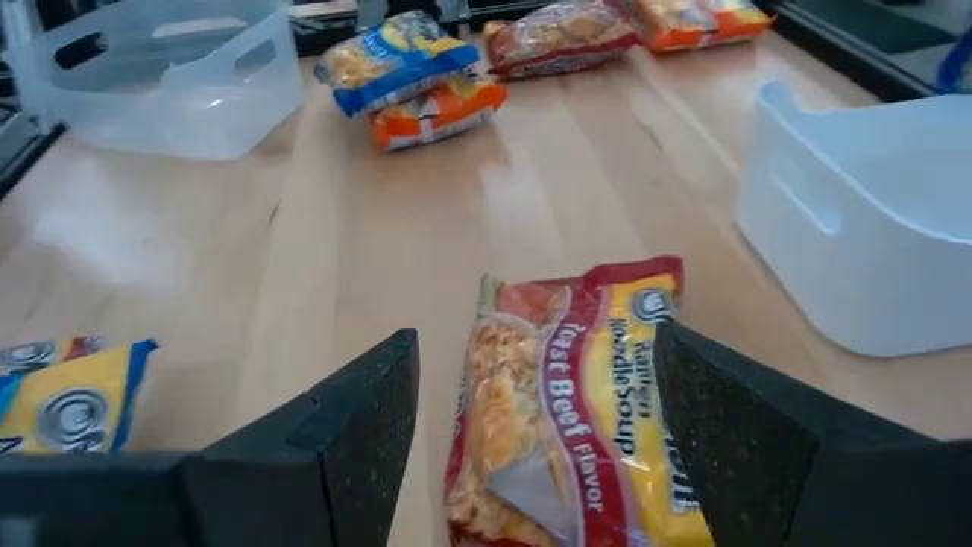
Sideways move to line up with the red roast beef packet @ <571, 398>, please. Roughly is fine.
Right by 2 centimeters

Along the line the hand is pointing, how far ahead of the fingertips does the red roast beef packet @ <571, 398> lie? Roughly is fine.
7 centimeters

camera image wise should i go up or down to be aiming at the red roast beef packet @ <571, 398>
Down

